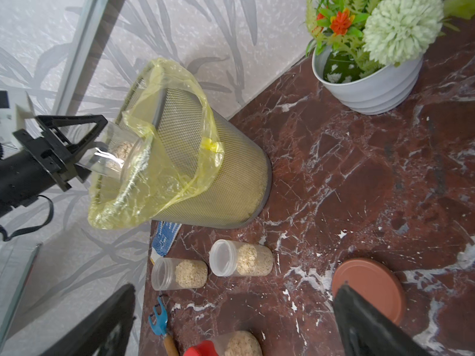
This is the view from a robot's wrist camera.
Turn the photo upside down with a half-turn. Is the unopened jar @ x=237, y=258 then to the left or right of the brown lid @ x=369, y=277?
right

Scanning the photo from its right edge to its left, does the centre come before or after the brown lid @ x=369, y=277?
after

